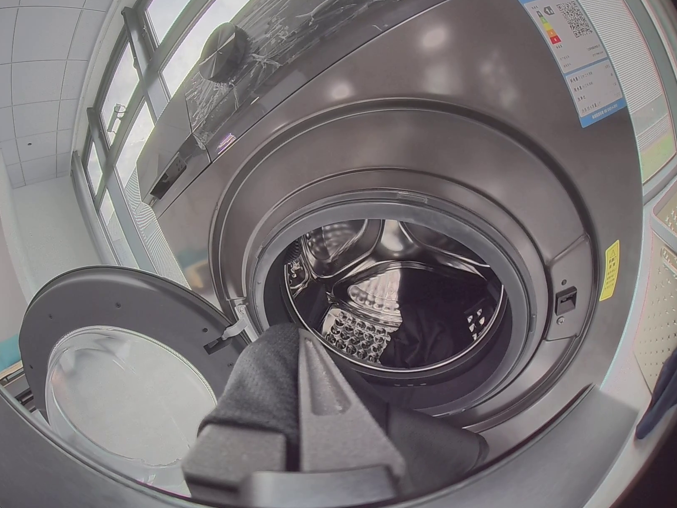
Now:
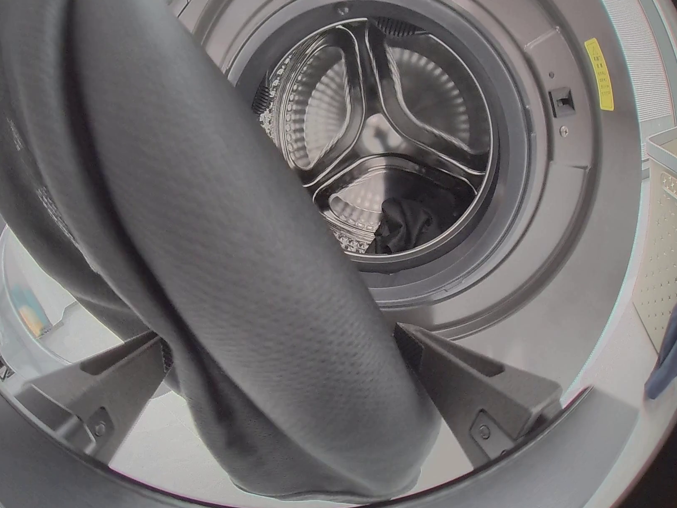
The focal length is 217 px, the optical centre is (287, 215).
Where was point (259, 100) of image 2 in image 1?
[290, 255]
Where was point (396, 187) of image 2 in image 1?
[411, 287]
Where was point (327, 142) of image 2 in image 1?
[345, 241]
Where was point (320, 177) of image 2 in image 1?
[340, 271]
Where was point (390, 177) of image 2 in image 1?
[406, 276]
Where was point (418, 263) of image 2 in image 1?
[430, 383]
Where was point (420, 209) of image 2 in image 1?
[435, 323]
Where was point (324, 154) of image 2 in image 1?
[342, 252]
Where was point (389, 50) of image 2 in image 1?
hidden
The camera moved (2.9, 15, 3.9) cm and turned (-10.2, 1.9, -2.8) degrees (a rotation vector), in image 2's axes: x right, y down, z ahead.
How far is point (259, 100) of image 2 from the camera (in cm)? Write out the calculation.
In image 1: (290, 255)
Lens distortion: too large to triangulate
Depth by eye ≈ 25.8 cm
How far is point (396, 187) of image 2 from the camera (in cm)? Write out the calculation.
In image 1: (411, 287)
Lens distortion: too large to triangulate
Depth by eye ≈ 43.6 cm
